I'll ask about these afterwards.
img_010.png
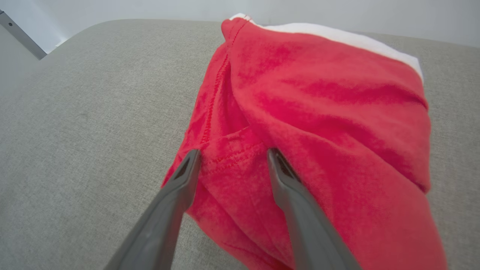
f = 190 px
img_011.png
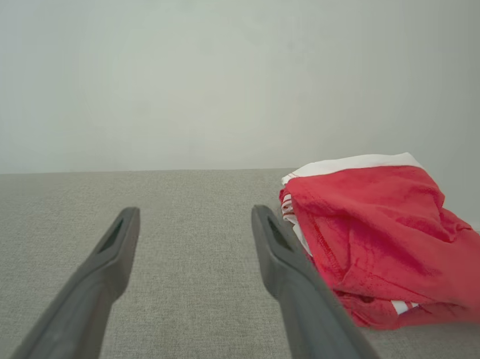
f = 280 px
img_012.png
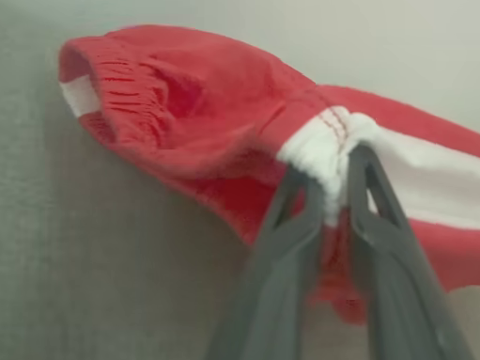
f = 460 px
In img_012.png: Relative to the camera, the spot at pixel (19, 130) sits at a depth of 0.20 m.
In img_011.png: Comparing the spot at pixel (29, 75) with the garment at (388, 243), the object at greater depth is the spot at pixel (29, 75).
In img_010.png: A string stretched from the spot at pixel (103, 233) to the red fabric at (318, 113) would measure 0.18 m.
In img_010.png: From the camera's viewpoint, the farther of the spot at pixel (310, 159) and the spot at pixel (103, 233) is the spot at pixel (103, 233).
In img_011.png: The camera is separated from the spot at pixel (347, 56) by 0.64 m.
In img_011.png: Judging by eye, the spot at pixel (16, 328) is 0.19 m from the camera.
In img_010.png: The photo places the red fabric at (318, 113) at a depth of 0.10 m.
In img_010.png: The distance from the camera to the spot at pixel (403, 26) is 0.32 m.
